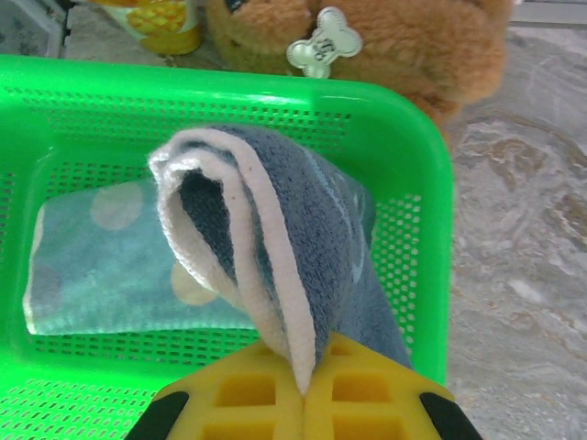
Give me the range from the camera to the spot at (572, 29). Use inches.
13.6
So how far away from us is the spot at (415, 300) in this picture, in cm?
23.3
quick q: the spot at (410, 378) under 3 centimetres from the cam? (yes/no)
no
